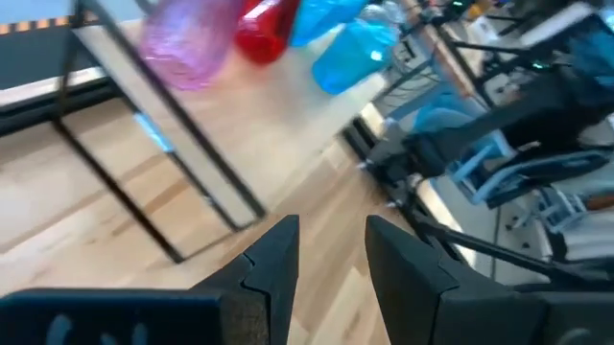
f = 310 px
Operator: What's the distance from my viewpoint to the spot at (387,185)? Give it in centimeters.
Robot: 67.1
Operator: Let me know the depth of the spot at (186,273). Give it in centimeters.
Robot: 35.7
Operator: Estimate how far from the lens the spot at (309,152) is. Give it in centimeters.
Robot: 34.9
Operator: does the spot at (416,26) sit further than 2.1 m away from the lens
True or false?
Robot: false
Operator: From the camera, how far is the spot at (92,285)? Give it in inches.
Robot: 11.8
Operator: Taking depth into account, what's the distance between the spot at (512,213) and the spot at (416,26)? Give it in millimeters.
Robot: 3093
